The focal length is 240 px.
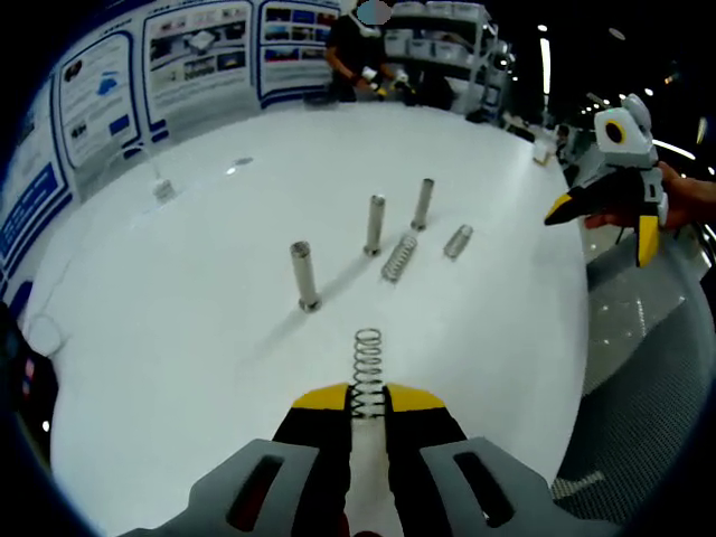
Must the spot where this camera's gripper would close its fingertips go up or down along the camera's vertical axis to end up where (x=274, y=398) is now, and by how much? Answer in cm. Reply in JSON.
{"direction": "down", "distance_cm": 1.9}

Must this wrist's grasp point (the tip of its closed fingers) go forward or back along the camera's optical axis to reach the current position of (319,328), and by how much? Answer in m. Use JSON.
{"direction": "forward", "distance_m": 0.049}

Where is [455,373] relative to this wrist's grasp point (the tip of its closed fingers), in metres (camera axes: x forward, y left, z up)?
(0.029, -0.061, -0.009)

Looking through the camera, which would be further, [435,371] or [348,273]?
[348,273]

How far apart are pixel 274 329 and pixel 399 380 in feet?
0.31

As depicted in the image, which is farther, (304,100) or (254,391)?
(304,100)

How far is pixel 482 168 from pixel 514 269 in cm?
33.6

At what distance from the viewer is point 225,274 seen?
0.19 metres

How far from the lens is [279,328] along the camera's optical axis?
0.529ft

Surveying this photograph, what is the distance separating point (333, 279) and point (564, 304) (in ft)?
0.81

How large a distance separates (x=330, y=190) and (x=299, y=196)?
0.04 meters

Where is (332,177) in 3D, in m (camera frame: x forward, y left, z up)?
(0.332, 0.043, 0.144)

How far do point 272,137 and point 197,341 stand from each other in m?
0.56

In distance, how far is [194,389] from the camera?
0.391ft

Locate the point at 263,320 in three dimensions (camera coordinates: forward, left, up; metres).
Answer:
(0.164, 0.073, -0.034)

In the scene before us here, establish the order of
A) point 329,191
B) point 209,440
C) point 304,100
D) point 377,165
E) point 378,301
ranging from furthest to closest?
point 304,100
point 377,165
point 329,191
point 378,301
point 209,440

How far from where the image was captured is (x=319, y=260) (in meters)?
0.21

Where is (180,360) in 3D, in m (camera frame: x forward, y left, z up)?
(0.131, 0.136, -0.065)

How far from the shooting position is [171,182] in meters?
0.34

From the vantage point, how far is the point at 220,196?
11.39 inches

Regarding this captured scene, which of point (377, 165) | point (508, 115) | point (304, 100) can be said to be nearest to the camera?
point (377, 165)

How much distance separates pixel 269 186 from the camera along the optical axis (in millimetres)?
307

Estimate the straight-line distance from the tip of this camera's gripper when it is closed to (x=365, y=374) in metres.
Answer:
0.03

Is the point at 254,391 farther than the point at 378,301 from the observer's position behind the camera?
No

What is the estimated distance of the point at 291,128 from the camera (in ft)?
1.90

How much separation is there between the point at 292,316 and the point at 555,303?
0.26m

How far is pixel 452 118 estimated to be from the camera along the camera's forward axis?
106.6cm
